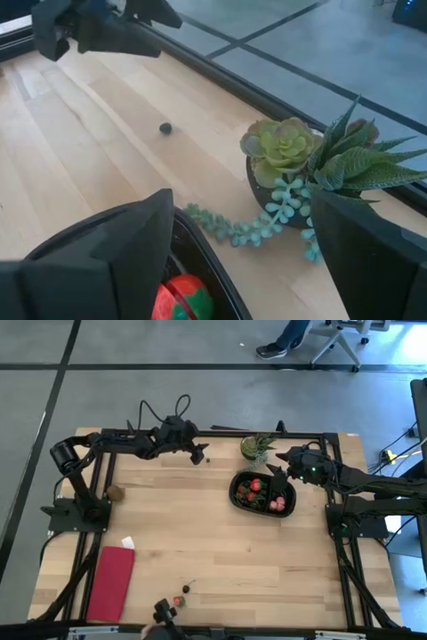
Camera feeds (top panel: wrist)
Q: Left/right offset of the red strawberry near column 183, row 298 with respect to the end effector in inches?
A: 1.4 in to the left.
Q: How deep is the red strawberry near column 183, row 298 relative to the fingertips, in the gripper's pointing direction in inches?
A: 2.2 in.
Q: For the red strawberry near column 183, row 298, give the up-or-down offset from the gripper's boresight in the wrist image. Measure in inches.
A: 4.1 in down.
